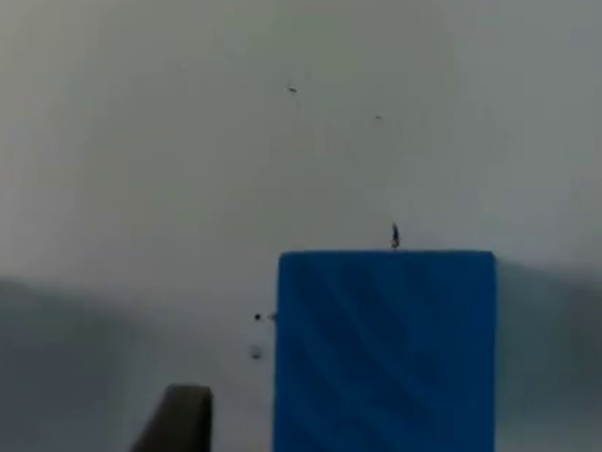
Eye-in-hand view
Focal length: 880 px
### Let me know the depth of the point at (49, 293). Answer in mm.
266 millimetres.

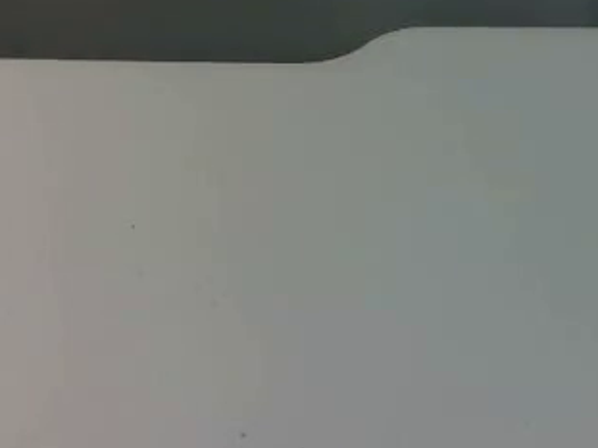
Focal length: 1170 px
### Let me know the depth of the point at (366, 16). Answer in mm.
698 millimetres.

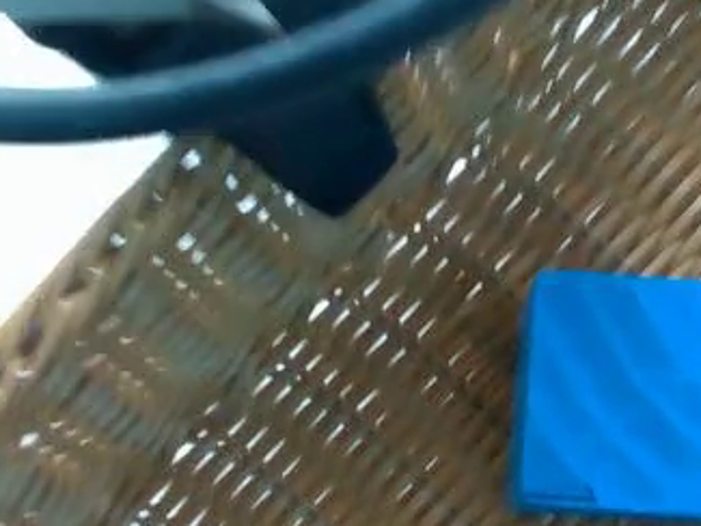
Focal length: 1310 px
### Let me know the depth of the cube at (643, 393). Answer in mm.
296 millimetres.

